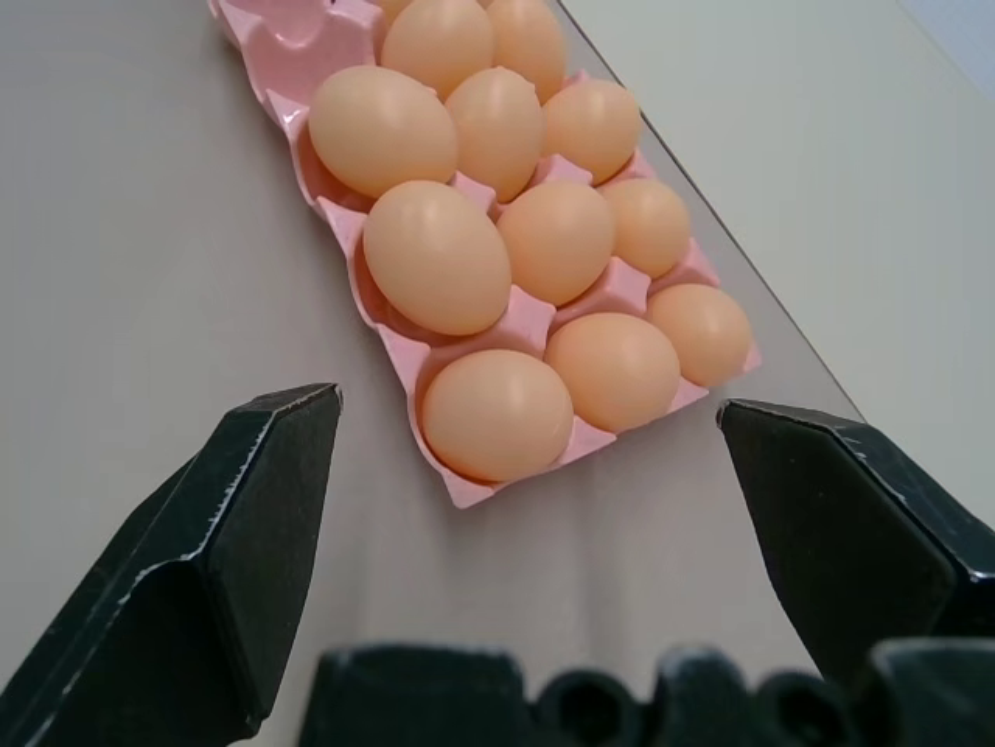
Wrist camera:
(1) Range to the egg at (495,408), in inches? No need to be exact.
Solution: The depth is 7 in.
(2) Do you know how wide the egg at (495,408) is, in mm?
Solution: It's about 43 mm across.
